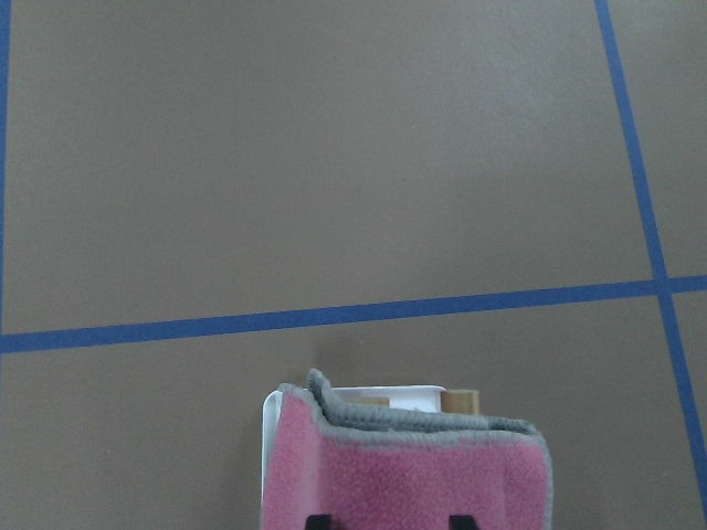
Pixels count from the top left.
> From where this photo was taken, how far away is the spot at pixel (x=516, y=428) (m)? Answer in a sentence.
From the viewpoint of this photo, the spot at pixel (x=516, y=428) is 0.212 m away.
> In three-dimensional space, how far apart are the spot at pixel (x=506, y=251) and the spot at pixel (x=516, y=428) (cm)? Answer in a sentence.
A string stretched from the spot at pixel (x=506, y=251) to the spot at pixel (x=516, y=428) would measure 14.0 cm.
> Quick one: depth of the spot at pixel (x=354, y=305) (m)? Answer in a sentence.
The distance from the camera to the spot at pixel (x=354, y=305) is 0.304 m.
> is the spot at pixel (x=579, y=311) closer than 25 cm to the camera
no
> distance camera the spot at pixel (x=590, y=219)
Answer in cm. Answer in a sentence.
The camera sees the spot at pixel (x=590, y=219) at a depth of 33.7 cm.
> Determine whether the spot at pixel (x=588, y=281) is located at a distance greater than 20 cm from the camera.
yes
